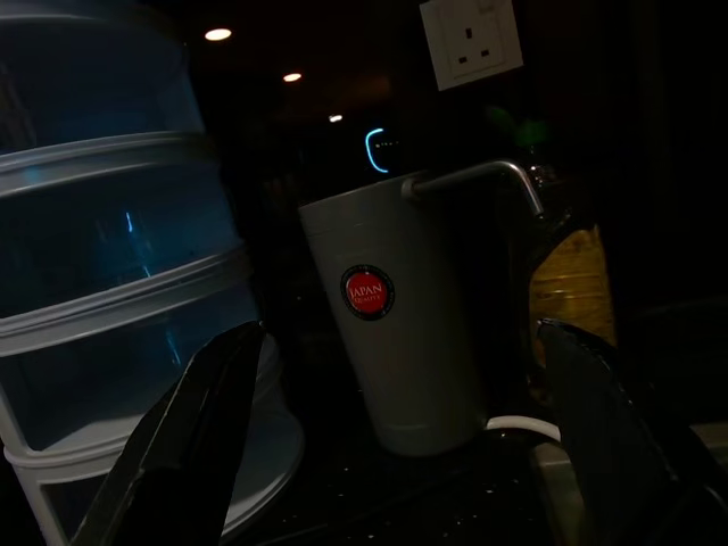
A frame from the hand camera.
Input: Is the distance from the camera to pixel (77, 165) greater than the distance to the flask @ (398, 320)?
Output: no
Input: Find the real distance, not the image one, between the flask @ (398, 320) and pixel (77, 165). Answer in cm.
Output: 24.5 centimetres
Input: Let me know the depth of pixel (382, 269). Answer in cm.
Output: 35.4 centimetres
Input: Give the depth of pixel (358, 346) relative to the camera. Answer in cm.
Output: 38.4 centimetres
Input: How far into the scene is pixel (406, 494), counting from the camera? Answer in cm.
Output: 35.9 centimetres
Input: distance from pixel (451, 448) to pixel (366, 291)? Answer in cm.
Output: 15.8 centimetres
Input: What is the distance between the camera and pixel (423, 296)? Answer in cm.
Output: 36.1 centimetres
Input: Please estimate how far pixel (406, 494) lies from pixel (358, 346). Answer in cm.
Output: 12.1 centimetres
